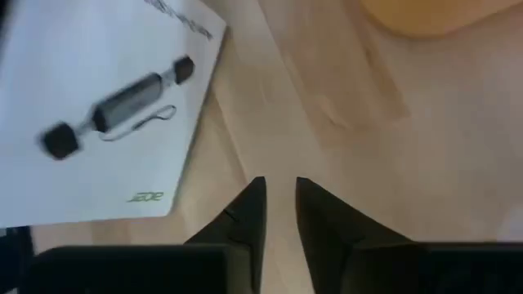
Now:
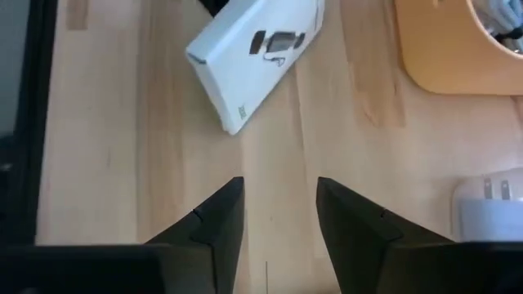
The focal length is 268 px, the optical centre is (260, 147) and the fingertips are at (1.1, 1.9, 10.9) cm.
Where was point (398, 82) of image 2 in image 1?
[371, 42]
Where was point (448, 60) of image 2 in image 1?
out of view
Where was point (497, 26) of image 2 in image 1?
out of view
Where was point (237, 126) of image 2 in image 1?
[163, 208]
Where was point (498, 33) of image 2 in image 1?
out of view
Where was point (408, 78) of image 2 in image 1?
[385, 31]
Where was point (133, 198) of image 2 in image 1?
out of view
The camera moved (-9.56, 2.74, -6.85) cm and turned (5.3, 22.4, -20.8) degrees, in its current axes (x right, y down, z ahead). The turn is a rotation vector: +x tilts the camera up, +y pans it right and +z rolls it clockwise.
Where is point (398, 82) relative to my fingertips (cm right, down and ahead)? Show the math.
Same point in image 1: (371, 42)
Lens distortion: small
With the camera's turn undone = (371, 42) rotated by (-5.3, -22.4, 20.8) degrees = (283, 101)
Shift in x = 283 - 398 = -115 px
Pixels from centre = 283 - 260 = 23 px
Depth = (focal length * move right - pixels from centre * move ahead) / shift = (268 * (-9.56) - 23 * (-6.85)) / (-115) = (-2562.08 - (-157.55)) / (-115) = -2404.53 / (-115) = 20.9 cm
Right of the camera ≈ 10.9 cm
Down from the camera ≈ -5.2 cm
Offset = (right, down, depth) - fingertips = (10.9, -5.2, 20.9) - (1.1, 1.9, 10.9) = (9.8, -7.1, 10.0) cm
Between the fingers? no
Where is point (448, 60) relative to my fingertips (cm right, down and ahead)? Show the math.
Same point in image 1: out of view, so can't triangulate
Depth ≈ 16.8 cm
Right of the camera ≈ 12.0 cm
Down from the camera ≈ -5.6 cm
Offset = (right, down, depth) - fingertips = (12.0, -5.6, 16.8) - (1.1, 1.9, 10.9) = (10.9, -7.5, 5.9) cm
Between the fingers? no
